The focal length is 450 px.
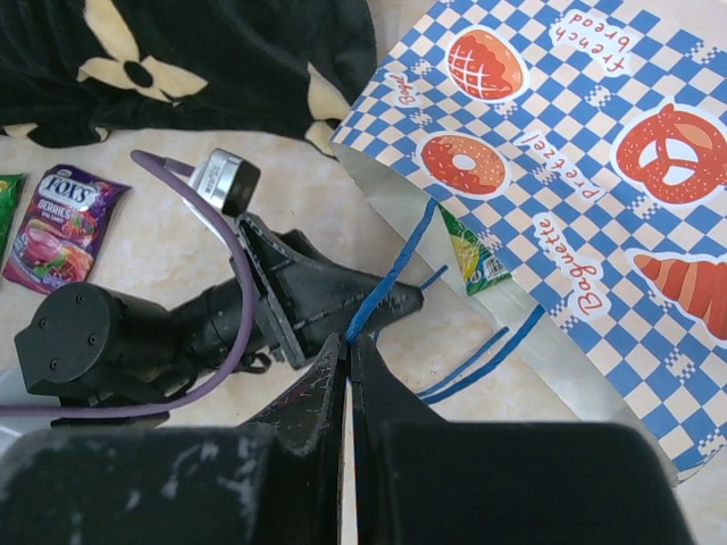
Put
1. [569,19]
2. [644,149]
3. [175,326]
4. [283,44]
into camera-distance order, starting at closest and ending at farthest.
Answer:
[644,149] < [569,19] < [175,326] < [283,44]

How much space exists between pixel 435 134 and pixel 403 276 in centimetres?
18.8

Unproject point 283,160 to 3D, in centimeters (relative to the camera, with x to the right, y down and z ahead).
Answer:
(-8.7, -12.6, 48.2)

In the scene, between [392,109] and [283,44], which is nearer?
[392,109]

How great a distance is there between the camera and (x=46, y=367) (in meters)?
0.24

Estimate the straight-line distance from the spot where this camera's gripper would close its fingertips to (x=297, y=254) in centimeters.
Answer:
13.1

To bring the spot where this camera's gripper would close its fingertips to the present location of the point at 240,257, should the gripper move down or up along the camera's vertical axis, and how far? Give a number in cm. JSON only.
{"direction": "up", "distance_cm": 3.2}

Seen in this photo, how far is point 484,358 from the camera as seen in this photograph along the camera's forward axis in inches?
14.90

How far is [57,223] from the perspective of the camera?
1.743ft

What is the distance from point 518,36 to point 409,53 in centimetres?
6.6

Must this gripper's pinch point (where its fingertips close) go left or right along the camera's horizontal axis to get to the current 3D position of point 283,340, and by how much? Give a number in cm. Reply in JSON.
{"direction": "left", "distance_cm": 4.4}

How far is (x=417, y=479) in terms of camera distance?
0.03 meters

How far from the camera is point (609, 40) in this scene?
24.9cm

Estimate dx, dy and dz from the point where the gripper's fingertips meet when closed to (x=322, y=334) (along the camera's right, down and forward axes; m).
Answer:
(-0.021, 0.015, 0.120)

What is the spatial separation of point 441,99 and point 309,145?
9.44 inches

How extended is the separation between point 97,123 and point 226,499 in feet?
2.07

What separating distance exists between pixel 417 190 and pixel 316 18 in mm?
190

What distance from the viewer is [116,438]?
0.109 feet

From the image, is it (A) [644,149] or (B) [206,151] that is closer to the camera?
(A) [644,149]

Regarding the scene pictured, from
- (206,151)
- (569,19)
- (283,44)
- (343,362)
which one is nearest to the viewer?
(343,362)

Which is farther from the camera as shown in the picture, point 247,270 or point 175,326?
point 175,326

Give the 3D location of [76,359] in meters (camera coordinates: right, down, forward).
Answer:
(-0.156, 0.045, 0.240)

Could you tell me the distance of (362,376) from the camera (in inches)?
3.96

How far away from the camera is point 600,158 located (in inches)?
9.27

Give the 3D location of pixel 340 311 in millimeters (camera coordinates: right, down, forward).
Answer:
(-14, 21, 268)

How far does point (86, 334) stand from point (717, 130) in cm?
34.8

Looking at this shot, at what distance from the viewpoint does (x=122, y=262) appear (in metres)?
0.52
